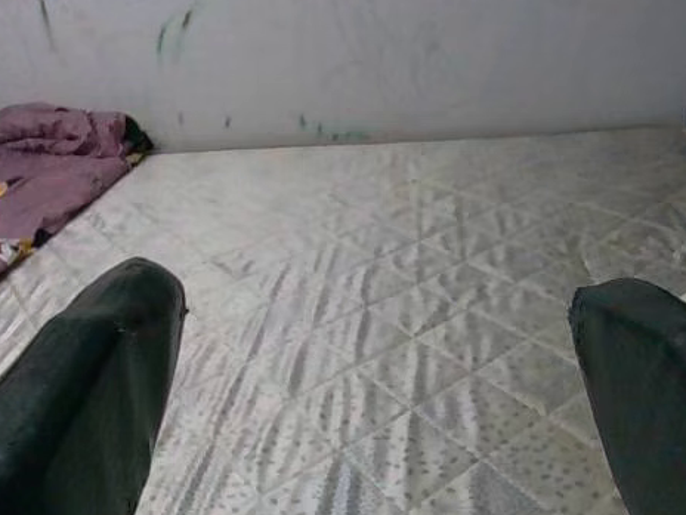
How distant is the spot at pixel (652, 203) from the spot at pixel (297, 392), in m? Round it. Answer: 0.70
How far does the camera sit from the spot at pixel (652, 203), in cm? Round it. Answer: 102
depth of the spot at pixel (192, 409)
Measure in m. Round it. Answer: 0.69
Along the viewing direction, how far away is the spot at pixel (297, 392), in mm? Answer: 704
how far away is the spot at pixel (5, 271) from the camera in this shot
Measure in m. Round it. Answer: 1.04
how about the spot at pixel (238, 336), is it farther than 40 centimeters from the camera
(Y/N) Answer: Y
